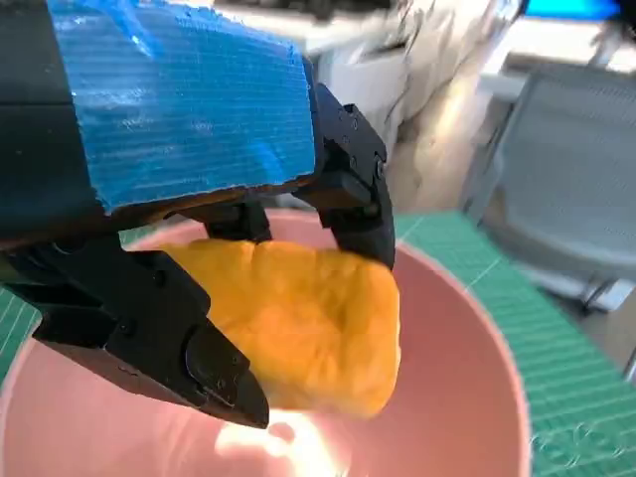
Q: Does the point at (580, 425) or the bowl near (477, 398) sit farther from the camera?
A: point at (580, 425)
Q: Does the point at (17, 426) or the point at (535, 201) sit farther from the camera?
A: point at (535, 201)
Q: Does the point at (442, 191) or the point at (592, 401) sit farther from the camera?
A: point at (442, 191)
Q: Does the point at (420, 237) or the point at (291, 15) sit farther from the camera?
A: point at (291, 15)
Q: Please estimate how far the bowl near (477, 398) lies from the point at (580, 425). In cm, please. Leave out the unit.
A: 12.5
